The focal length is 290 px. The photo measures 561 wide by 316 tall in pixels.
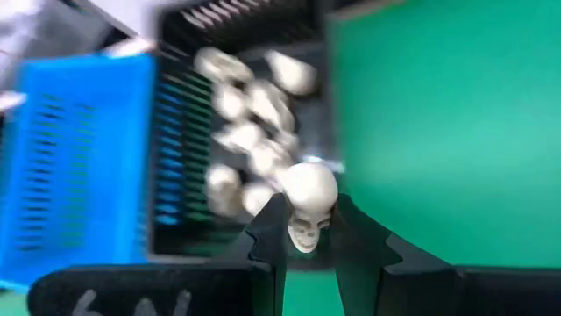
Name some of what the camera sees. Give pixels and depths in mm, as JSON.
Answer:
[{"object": "small cream skull", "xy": [308, 201], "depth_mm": 98}]

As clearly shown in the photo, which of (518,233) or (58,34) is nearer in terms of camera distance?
(518,233)

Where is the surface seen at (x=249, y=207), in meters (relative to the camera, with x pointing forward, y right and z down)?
(0.169, -0.018, 0.029)

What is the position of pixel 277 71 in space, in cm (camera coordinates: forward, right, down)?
(18.7, -0.2, -5.7)

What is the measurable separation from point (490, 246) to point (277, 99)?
0.458 ft

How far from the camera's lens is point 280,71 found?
18.4cm

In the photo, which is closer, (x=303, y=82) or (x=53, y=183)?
(x=303, y=82)

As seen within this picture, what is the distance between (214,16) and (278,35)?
4.2 centimetres

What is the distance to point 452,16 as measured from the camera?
0.160 metres

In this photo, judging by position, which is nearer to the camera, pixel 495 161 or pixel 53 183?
pixel 495 161

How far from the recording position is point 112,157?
233 mm

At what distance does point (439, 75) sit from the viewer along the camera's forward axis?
159mm

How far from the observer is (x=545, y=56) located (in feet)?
0.463

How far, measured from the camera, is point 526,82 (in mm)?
143

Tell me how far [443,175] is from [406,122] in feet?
0.115

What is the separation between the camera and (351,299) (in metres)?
0.086

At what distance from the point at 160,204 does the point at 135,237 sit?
0.023m

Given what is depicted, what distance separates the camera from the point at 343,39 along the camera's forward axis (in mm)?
183
